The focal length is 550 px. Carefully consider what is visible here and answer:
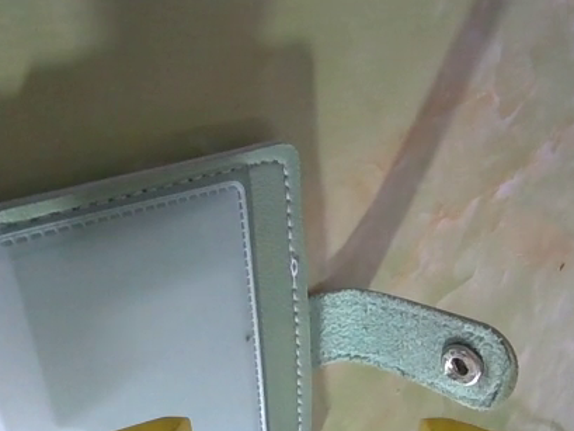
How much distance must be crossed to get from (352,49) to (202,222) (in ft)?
0.178

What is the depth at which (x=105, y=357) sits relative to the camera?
0.319 feet

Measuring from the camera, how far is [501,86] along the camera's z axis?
0.166m

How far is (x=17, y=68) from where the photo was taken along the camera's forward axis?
8.5cm

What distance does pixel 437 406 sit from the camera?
19.4 centimetres

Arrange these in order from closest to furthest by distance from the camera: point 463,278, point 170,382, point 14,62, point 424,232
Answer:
1. point 14,62
2. point 170,382
3. point 424,232
4. point 463,278

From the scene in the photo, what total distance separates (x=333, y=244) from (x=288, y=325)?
2.5 cm

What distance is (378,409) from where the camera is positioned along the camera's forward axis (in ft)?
0.559

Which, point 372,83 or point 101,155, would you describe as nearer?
point 101,155

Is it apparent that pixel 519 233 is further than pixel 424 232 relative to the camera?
Yes

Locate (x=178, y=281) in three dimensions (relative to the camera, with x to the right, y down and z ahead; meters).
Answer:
(-0.020, 0.012, 0.103)

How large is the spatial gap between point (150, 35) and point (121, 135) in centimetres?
1.8

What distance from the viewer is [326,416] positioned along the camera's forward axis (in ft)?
0.509

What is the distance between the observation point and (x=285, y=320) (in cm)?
12.4

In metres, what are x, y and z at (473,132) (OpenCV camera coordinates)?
(0.055, -0.024, 0.163)

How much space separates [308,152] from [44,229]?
0.198 feet

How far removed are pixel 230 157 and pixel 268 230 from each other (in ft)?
0.057

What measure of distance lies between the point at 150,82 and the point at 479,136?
0.106 metres

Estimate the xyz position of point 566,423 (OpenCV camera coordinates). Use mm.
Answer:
(151, 112, 289)

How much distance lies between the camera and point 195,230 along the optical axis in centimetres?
10.2

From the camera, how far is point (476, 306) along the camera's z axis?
0.630ft

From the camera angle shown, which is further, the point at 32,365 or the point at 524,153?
the point at 524,153

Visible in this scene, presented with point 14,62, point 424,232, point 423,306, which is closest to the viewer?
point 14,62
